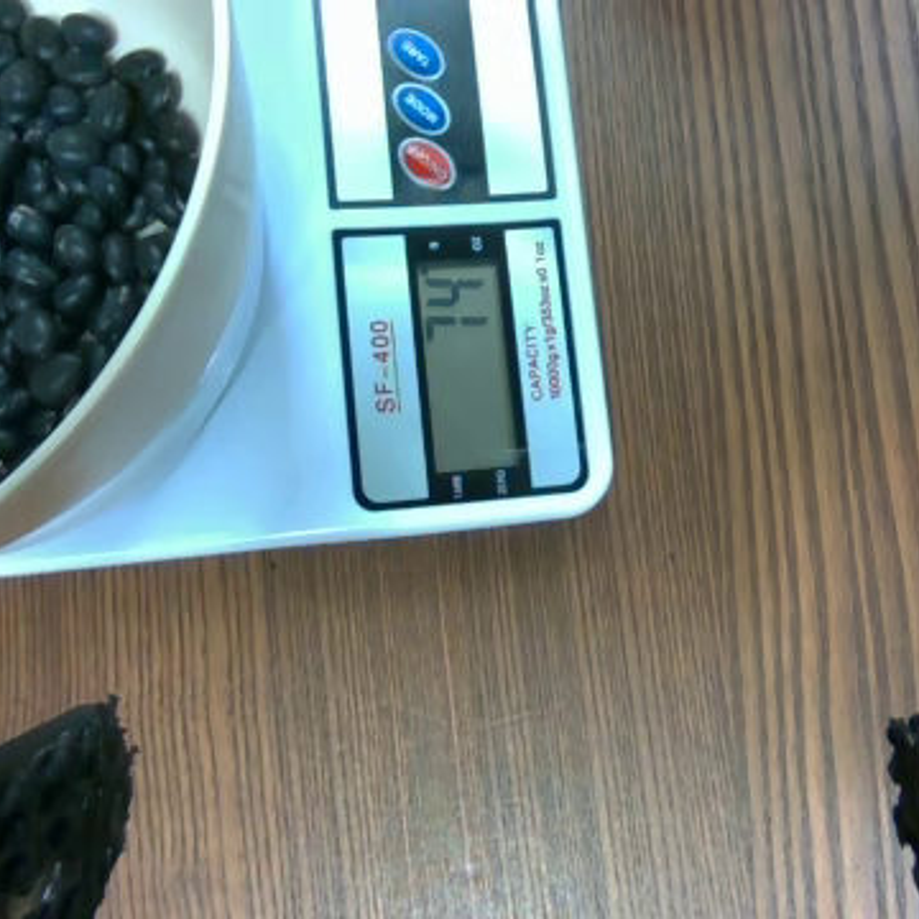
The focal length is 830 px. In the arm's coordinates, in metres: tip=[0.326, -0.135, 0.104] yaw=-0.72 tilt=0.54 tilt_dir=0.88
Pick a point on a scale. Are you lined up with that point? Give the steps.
Scale: at (396, 417)
Spot straight below the gripper: (537, 629)
Error right in the picture: about -0.034 m
Error up in the picture: about 0.053 m
Picture right, in the arm's axes = (cos(yaw), sin(yaw)) = (cos(-0.72), sin(-0.72)) = (0.752, -0.659)
Picture up, in the arm's axes = (-sin(yaw), cos(yaw)) = (0.659, 0.752)
Move = error right * picture right + error up * picture up = -0.034 * (0.752, -0.659) + 0.053 * (0.659, 0.752) = (0.009, 0.062) m
Goal = tip + move = (0.326, -0.135) + (0.009, 0.062) = (0.335, -0.073) m
Length of the move = sqrt(0.009^2 + 0.062^2) = 0.063 m
Lined up (within 0.02 m)? 0.063 >= 0.02, so no
